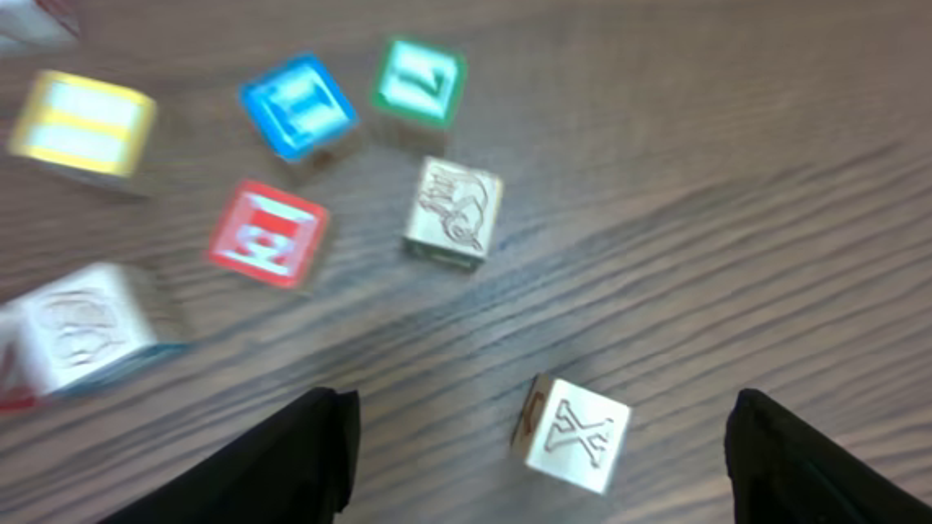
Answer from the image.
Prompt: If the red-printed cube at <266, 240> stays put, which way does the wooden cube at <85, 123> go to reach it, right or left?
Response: Right.

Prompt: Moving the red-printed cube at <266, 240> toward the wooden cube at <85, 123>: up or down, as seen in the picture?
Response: Up.

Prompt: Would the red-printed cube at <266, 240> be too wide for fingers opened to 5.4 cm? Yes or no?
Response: No.

